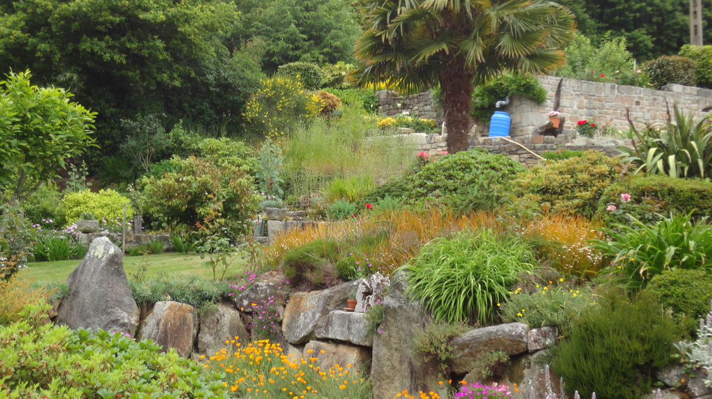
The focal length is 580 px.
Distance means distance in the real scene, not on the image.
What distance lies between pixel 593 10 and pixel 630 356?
96.8 feet

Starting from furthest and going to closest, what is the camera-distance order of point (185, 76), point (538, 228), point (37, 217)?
point (185, 76) → point (37, 217) → point (538, 228)

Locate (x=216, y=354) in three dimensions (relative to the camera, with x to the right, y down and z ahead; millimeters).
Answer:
(-1356, 1507, 5688)

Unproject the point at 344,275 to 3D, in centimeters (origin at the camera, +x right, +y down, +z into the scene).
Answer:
(-13, 84, 645)

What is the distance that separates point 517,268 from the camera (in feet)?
17.0

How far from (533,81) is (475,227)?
42.8 feet

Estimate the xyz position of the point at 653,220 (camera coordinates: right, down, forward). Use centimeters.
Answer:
(305, 22, 600)

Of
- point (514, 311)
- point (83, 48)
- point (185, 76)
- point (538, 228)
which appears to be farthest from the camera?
point (185, 76)

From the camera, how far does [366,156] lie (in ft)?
42.7

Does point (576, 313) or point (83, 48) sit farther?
point (83, 48)

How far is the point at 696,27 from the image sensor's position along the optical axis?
29500mm

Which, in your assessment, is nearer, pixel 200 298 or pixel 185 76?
pixel 200 298

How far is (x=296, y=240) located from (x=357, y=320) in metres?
2.15

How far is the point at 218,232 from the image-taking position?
25.5 feet

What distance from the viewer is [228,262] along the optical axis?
8281mm

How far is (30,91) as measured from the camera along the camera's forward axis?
6.79m

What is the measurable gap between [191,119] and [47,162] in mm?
12157

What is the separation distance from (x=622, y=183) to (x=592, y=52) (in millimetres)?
17604

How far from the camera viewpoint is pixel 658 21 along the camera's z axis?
29.8 metres

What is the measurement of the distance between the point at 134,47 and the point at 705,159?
14.5 metres

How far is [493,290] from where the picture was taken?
16.6 feet

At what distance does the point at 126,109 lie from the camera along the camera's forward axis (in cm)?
1808

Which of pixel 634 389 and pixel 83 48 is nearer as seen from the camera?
pixel 634 389
